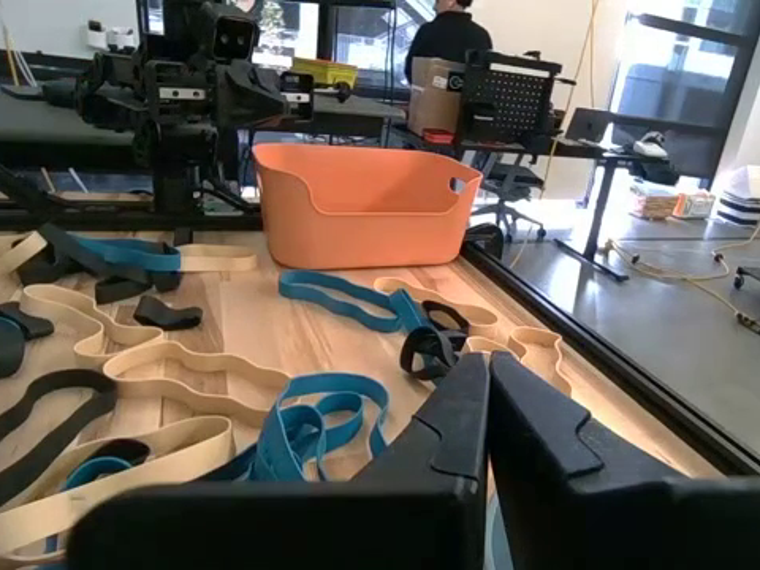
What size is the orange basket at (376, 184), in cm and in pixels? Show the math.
Real size: about 24.8 cm
Edges: (263, 206), (471, 206)
Apparent size = 471 - 263 = 208 px
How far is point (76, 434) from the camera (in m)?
0.305
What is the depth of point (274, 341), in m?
0.453
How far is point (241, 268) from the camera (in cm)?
58.9
